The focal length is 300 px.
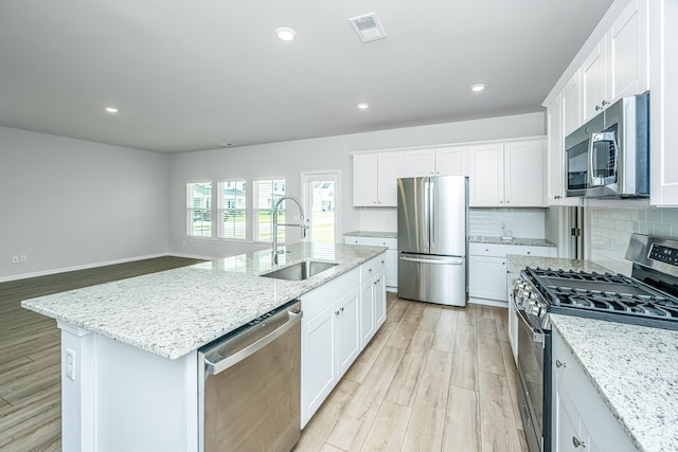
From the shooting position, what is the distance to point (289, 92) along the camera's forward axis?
3555mm

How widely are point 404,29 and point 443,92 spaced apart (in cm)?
144

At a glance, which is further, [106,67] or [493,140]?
[493,140]

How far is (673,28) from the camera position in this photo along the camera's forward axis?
1.05 metres

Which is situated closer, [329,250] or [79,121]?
[329,250]

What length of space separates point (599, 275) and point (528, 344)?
70cm

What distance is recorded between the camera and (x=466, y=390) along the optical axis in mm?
2213

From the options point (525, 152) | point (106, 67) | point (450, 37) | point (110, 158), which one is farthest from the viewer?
point (110, 158)

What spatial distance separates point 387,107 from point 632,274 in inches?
125

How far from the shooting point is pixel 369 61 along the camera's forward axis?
9.21 ft

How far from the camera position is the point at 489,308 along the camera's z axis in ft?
12.9

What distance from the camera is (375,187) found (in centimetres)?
491

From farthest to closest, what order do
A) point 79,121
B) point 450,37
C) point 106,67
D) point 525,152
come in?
point 79,121
point 525,152
point 106,67
point 450,37

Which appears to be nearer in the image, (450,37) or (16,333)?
(450,37)

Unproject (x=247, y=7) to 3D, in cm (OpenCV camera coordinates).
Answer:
(-63, -150, 204)

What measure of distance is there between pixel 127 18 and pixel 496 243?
438 cm

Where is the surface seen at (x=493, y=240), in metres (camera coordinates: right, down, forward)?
(2.08, 0.20, 4.01)

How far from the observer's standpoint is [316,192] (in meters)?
6.01

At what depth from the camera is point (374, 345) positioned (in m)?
2.91

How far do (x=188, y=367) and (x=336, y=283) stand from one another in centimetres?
118

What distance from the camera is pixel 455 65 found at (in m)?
2.87

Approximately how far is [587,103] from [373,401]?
234cm

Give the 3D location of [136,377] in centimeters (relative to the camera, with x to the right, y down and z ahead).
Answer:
(-77, 58, 113)
